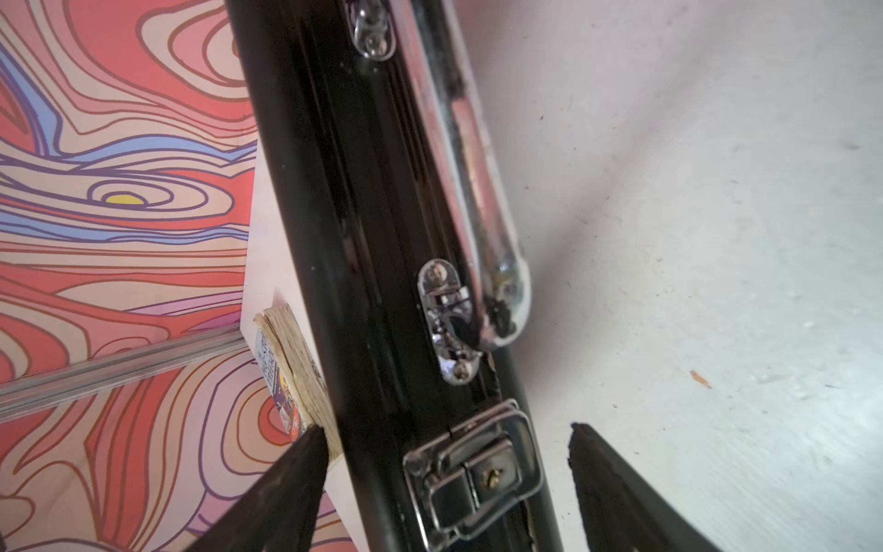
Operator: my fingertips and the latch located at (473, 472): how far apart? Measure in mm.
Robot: Approximately 12 millimetres
